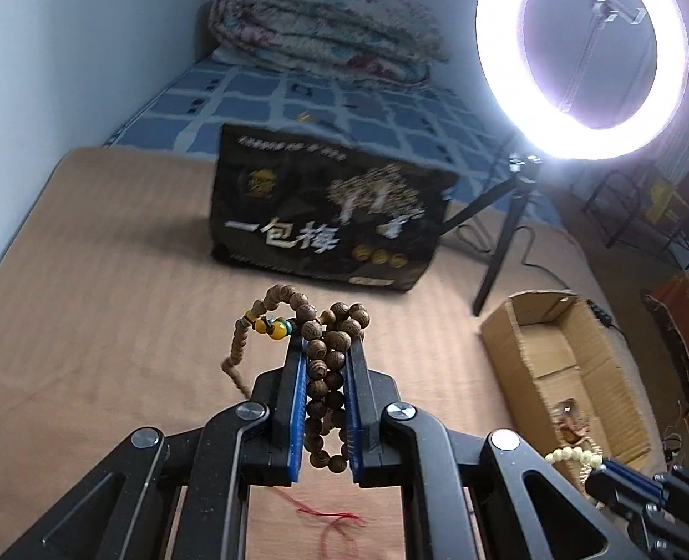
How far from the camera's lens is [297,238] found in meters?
0.342

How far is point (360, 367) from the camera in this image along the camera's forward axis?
0.101m

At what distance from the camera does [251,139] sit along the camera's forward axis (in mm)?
280

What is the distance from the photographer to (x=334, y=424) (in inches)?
4.18

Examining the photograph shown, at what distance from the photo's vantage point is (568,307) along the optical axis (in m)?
0.417

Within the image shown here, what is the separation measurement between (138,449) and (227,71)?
1013 millimetres

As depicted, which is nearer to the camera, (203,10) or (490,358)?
(490,358)

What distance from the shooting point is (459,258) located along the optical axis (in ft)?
1.589

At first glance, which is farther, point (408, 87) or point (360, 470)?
point (408, 87)

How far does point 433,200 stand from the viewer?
0.335m

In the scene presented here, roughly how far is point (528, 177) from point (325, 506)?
38.8 centimetres

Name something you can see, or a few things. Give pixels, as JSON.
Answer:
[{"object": "red cord", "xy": [346, 515]}, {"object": "brown wooden bead necklace", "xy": [322, 380]}, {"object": "tripod", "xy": [583, 30]}]

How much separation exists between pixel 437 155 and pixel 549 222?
0.314 metres

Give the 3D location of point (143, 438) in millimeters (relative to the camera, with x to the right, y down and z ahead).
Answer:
(-44, 37, 62)

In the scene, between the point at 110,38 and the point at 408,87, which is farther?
the point at 408,87

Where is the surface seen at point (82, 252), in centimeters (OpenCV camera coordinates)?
(-29.1, -2.6, 30.0)

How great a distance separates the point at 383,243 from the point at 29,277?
397mm

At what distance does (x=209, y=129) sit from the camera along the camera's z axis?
559 mm
